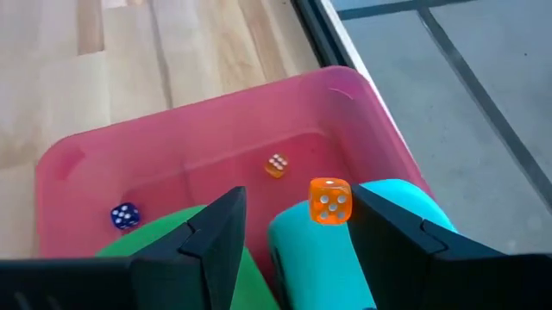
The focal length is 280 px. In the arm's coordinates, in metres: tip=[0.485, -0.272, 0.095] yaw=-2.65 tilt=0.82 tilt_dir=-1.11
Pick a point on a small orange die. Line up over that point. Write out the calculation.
Small orange die: at (330, 201)
Going straight down, the gripper lands at: (301, 202)
Error right in the image ≈ 0.009 m
Error up in the image ≈ -0.002 m
Image right, in the arm's axes = (cos(yaw), sin(yaw)) = (cos(-2.65), sin(-2.65)) = (-0.882, -0.472)
Image up, in the arm's axes = (-sin(yaw), cos(yaw)) = (0.472, -0.882)
Move = error right · image right + error up · image up = 0.009 · (-0.882, -0.472) + (-0.002) · (0.472, -0.882) = (-0.009, -0.002) m
Target = tip + move = (0.485, -0.272) + (-0.009, -0.002) = (0.476, -0.274) m
Distance to move = √((-0.009)² + (-0.002)²) = 0.009 m
Lined up before moving (within 0.02 m)? 0.009 < 0.02, so yes
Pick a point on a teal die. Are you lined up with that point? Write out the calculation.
Teal die: at (319, 257)
Going straight down, the gripper lands at: (301, 202)
Error right in the image ≈ 0.008 m
Error up in the image ≈ -0.019 m
Image right, in the arm's axes = (cos(yaw), sin(yaw)) = (cos(-2.65), sin(-2.65)) = (-0.882, -0.472)
Image up, in the arm's axes = (-sin(yaw), cos(yaw)) = (0.472, -0.882)
Move = error right · image right + error up · image up = 0.008 · (-0.882, -0.472) + (-0.019) · (0.472, -0.882) = (-0.016, 0.013) m
Target = tip + move = (0.485, -0.272) + (-0.016, 0.013) = (0.469, -0.259) m
Distance to move = √((-0.016)² + 0.013²) = 0.021 m
Lined up (within 0.02 m)? 0.021 ≥ 0.02, so no
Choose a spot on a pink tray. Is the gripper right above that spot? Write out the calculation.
Pink tray: at (216, 102)
Going straight down, the gripper lands at: (301, 202)
Error right in the image ≈ -0.043 m
Error up in the image ≈ 0.065 m
Image right, in the arm's axes = (cos(yaw), sin(yaw)) = (cos(-2.65), sin(-2.65)) = (-0.882, -0.472)
Image up, in the arm's axes = (-sin(yaw), cos(yaw)) = (0.472, -0.882)
Move = error right · image right + error up · image up = -0.043 · (-0.882, -0.472) + 0.065 · (0.472, -0.882) = (0.069, -0.037) m
Target = tip + move = (0.485, -0.272) + (0.069, -0.037) = (0.554, -0.309) m
Distance to move = √(0.069² + (-0.037)²) = 0.078 m
Lined up (within 0.02 m)? 0.078 ≥ 0.02, so no
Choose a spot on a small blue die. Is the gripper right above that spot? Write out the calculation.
Small blue die: at (125, 214)
Going straight down, the gripper lands at: (301, 202)
Error right in the image ≈ -0.105 m
Error up in the image ≈ 0.014 m (measured in the arm's xy plane; from this camera angle, the point appears below the landing spot)
Image right, in the arm's axes = (cos(yaw), sin(yaw)) = (cos(-2.65), sin(-2.65)) = (-0.882, -0.472)
Image up, in the arm's axes = (-sin(yaw), cos(yaw)) = (0.472, -0.882)
Move = error right · image right + error up · image up = -0.105 · (-0.882, -0.472) + 0.014 · (0.472, -0.882) = (0.099, 0.037) m
Target = tip + move = (0.485, -0.272) + (0.099, 0.037) = (0.584, -0.235) m
Distance to move = √(0.099² + 0.037²) = 0.106 m
Lined up (within 0.02 m)? 0.106 ≥ 0.02, so no
